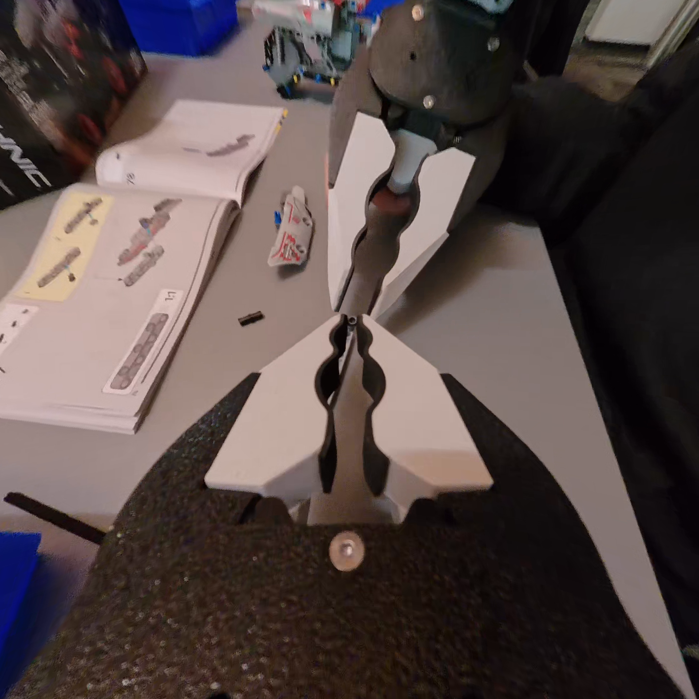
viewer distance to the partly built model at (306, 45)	34.3 centimeters.
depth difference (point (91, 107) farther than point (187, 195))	4.7 centimeters.
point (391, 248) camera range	24.2 centimeters.
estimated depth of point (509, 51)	14.6 centimeters.
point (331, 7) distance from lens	29.6 centimeters.
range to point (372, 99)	15.1 centimeters.
